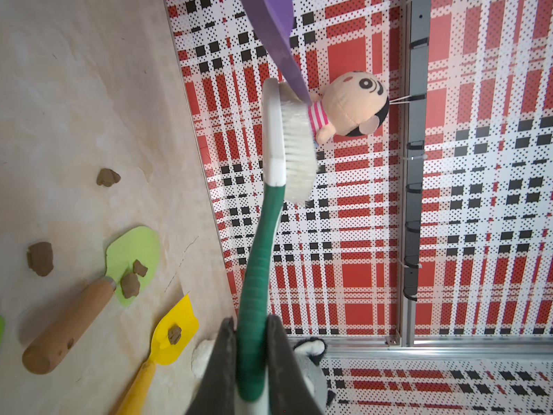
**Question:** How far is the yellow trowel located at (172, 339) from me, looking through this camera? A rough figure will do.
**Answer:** I'd say 34 cm.

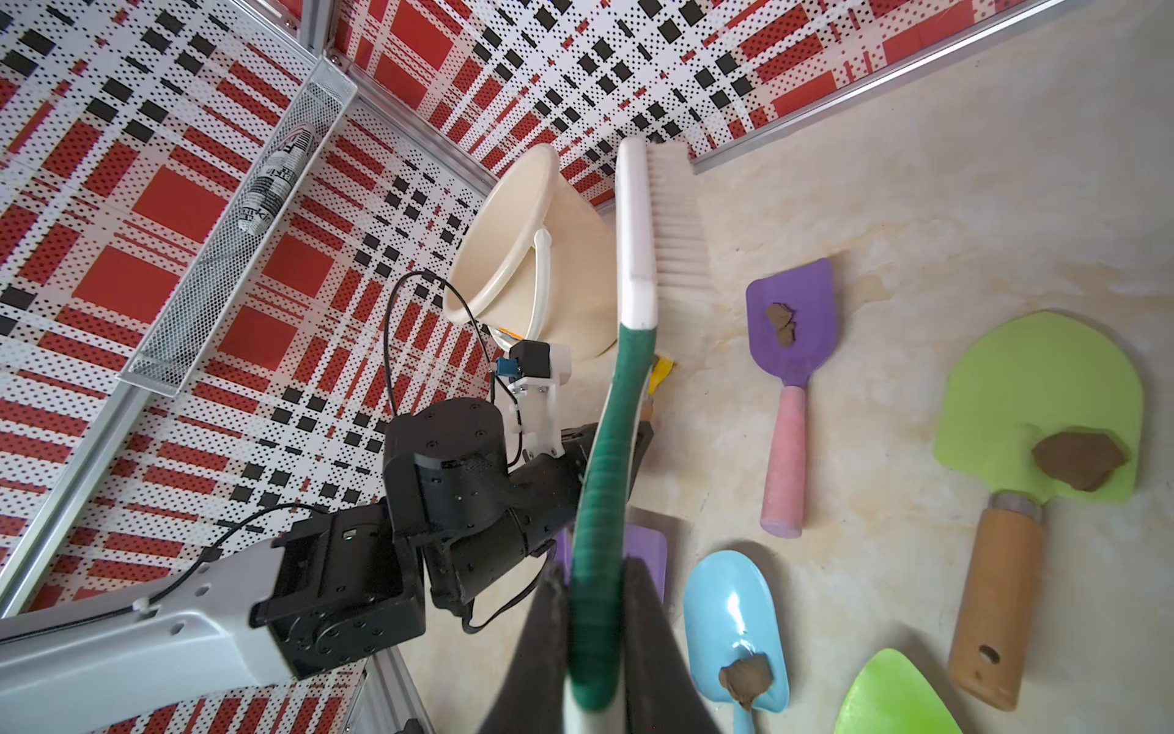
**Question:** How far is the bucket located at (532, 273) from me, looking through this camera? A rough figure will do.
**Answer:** I'd say 41 cm.

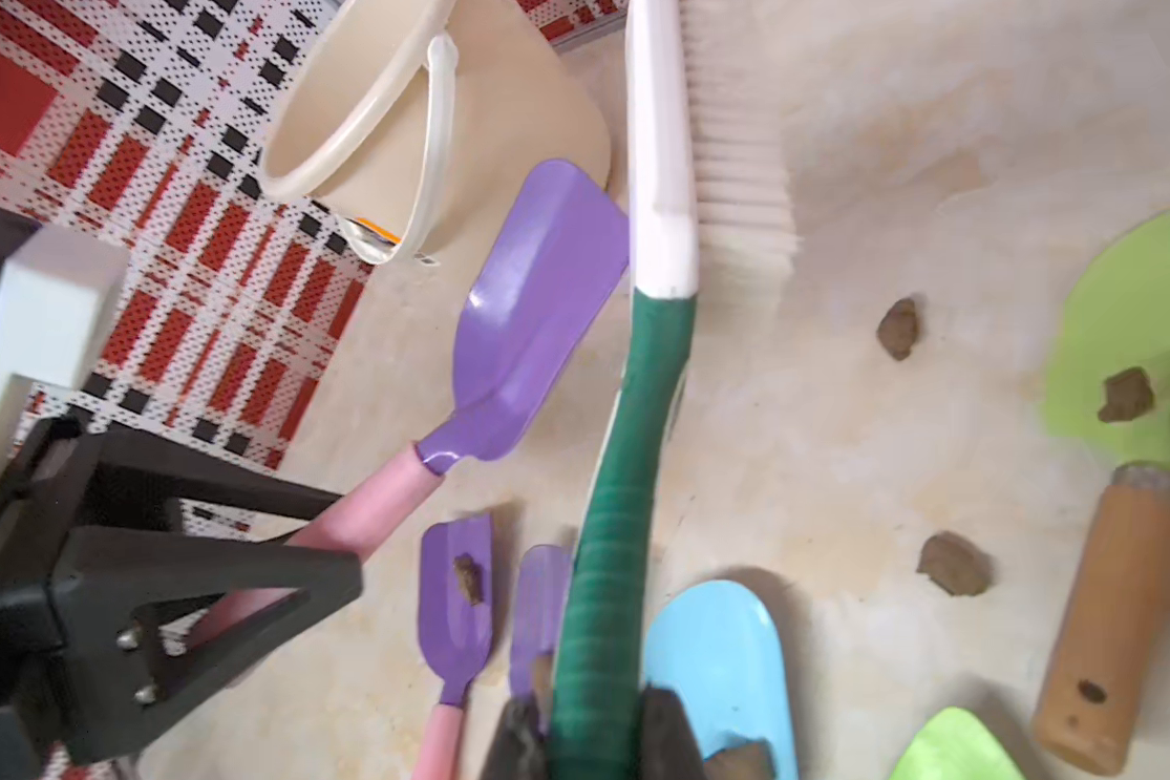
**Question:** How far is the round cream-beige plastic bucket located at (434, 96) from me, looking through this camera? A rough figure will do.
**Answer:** I'd say 39 cm.

